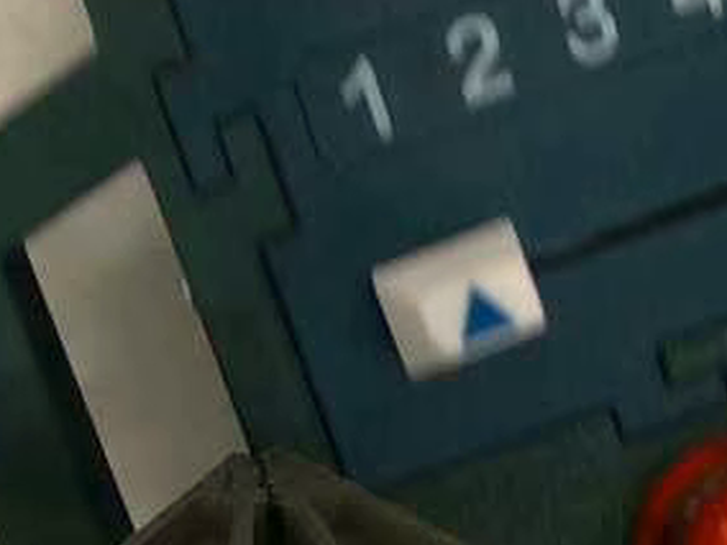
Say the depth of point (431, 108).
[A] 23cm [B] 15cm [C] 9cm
B
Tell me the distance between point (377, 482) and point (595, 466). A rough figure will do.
3cm
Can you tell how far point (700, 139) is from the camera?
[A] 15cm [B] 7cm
A
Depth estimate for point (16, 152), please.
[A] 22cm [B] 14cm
B
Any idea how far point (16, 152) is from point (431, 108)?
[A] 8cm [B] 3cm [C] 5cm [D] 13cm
C
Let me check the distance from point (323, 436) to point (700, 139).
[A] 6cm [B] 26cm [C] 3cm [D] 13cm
A
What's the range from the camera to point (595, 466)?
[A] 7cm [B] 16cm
B
